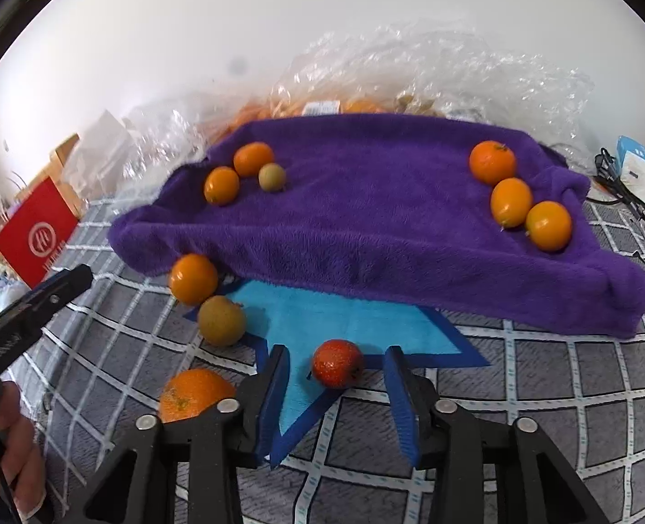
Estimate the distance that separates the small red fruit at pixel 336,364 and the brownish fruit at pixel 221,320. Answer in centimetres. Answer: 6.4 centimetres
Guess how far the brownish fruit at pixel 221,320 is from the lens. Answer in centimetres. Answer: 13.4 centimetres
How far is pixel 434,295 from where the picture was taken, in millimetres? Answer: 133 millimetres
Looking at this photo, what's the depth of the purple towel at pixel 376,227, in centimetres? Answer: 18.4 centimetres
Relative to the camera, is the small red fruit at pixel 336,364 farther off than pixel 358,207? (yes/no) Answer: No
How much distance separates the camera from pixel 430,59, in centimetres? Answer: 28.8 centimetres
